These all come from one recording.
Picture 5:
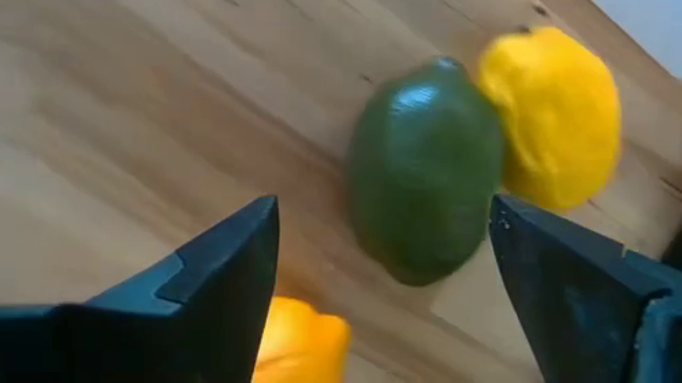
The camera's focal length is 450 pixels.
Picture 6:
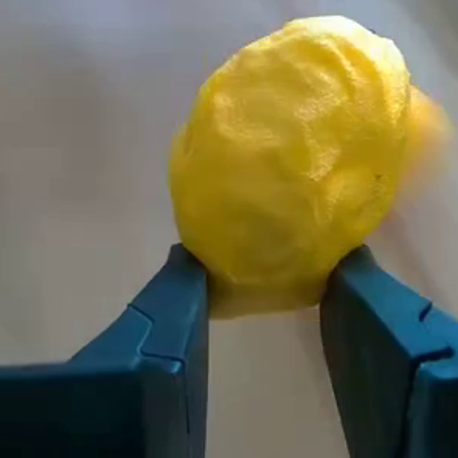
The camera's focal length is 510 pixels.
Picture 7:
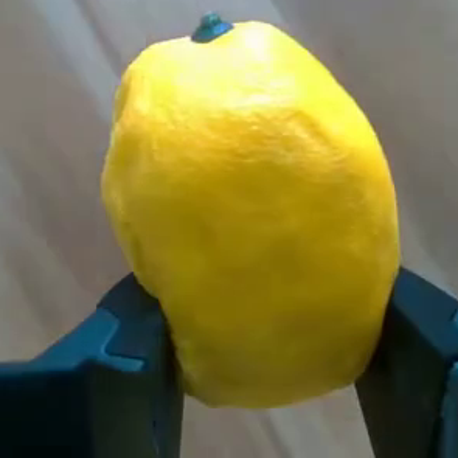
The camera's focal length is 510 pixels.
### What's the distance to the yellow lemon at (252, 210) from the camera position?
7.0 cm

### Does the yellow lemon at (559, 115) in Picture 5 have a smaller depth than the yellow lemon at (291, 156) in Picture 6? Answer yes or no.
no

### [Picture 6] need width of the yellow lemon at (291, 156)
5.8 cm

